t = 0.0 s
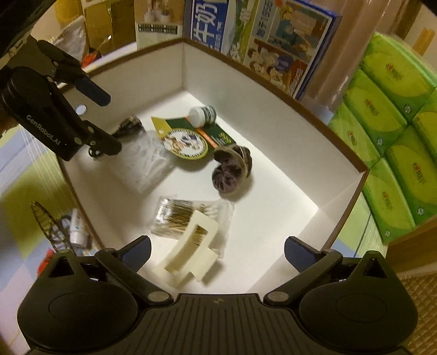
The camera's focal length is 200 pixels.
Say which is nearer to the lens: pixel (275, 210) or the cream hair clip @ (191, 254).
cream hair clip @ (191, 254)
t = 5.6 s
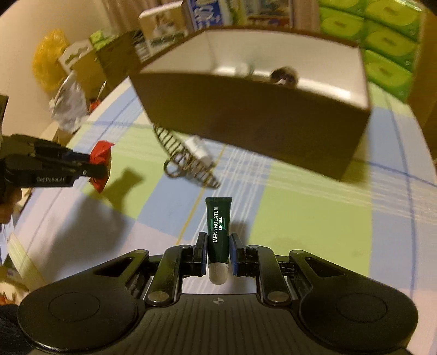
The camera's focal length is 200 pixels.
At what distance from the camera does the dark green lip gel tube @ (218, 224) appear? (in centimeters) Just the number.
13.8
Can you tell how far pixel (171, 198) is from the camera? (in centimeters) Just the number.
26.1
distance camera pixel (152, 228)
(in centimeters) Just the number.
23.9
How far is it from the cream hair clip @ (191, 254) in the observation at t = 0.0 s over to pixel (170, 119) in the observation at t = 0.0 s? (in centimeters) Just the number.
20.7
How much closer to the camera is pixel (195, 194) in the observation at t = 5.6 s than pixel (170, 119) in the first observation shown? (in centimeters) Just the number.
4.3
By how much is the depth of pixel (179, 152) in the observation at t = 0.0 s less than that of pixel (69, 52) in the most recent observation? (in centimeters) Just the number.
63.9
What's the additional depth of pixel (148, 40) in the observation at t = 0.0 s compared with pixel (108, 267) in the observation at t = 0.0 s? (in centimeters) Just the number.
32.2
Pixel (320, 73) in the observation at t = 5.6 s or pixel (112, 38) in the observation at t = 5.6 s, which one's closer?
pixel (320, 73) in the observation at t = 5.6 s
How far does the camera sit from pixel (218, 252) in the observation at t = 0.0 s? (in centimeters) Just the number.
23.1
